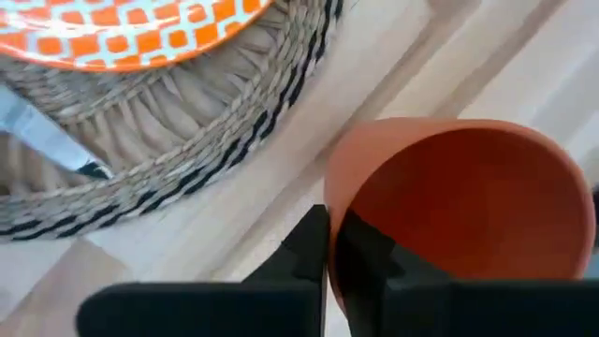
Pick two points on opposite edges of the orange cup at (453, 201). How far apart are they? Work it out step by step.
Actual size ≈ 7.9 cm
Opposite edges: (330, 216), (587, 186)
Size in pixels = √((587 - 330)² + (216 - 186)²) = 259 px
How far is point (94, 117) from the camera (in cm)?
17.7
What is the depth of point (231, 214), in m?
0.212
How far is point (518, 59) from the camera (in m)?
0.234
